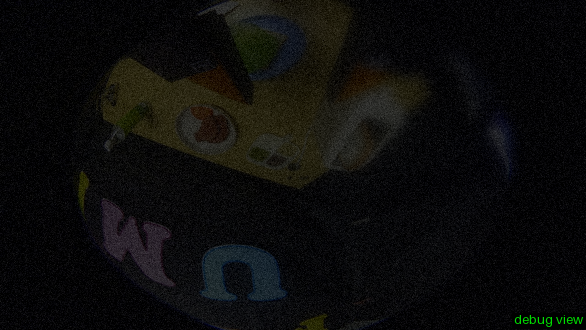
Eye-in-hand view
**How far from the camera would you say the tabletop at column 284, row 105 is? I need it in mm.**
371 millimeters

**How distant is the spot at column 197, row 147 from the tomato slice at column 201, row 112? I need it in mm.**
157 millimeters

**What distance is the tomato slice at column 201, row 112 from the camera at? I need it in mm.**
356 millimeters

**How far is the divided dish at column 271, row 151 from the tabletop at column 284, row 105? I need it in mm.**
188 millimeters

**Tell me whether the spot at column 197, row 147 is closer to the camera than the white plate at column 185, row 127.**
no

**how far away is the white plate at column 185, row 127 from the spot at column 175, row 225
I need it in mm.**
383 millimeters

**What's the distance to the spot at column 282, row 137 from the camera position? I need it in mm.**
469 millimeters

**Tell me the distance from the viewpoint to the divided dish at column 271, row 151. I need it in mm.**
496 millimeters

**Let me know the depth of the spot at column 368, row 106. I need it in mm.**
208 millimeters

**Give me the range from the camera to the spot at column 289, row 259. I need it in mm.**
498 millimeters

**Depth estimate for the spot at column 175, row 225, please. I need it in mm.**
352 millimeters

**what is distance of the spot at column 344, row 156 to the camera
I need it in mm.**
287 millimeters

